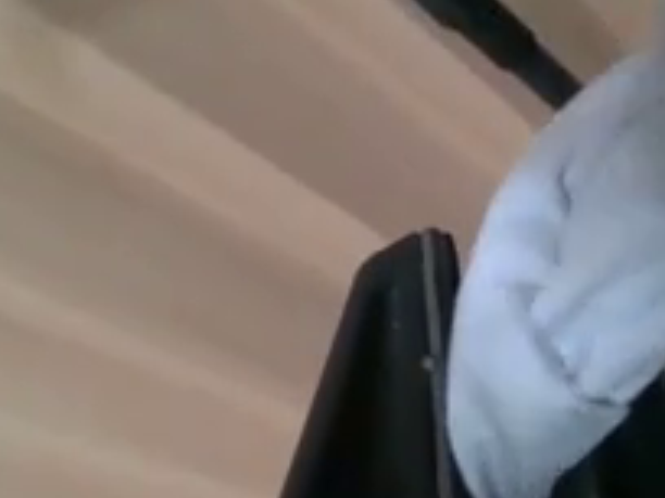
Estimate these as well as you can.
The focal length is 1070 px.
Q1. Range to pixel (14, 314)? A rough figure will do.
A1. 88 cm

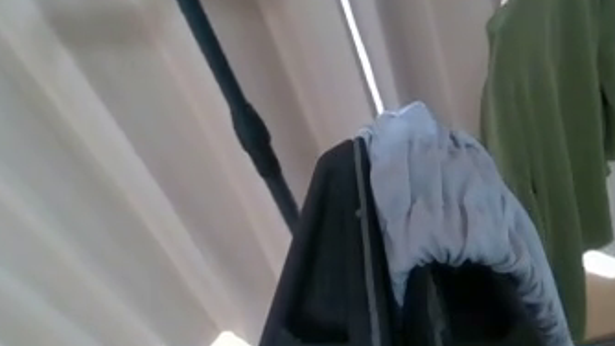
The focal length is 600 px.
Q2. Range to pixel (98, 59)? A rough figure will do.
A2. 78 cm

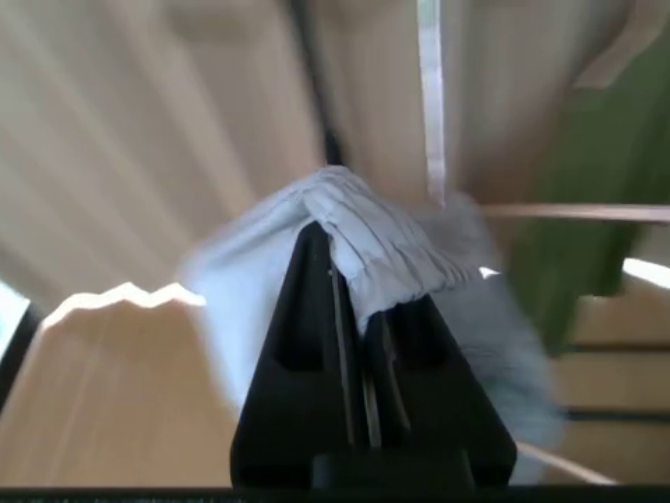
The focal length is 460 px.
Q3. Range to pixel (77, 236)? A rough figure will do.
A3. 107 cm

